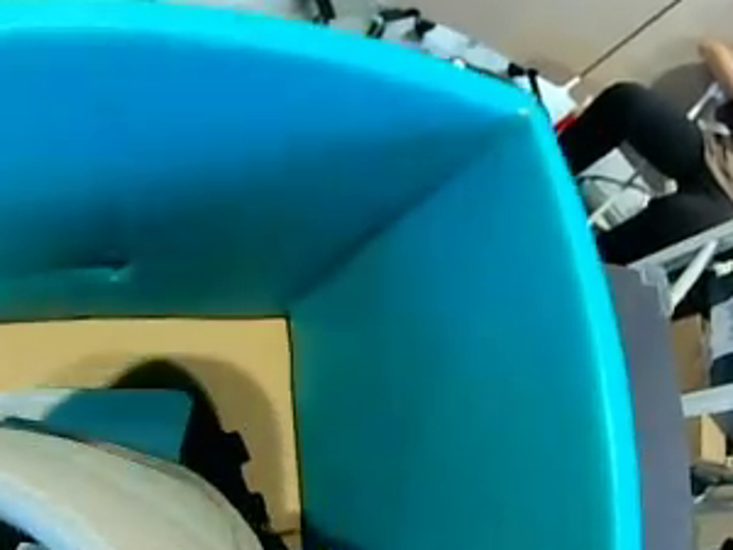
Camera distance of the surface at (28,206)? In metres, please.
Roughly 0.091 m.
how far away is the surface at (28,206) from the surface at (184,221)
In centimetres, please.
About 3.6 cm.
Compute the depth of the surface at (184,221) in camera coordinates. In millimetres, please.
That's 113 mm.
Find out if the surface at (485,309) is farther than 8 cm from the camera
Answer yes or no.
Yes.
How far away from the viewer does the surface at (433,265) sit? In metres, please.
Close to 0.116 m.
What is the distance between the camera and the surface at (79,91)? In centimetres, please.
Its depth is about 6.7 cm.
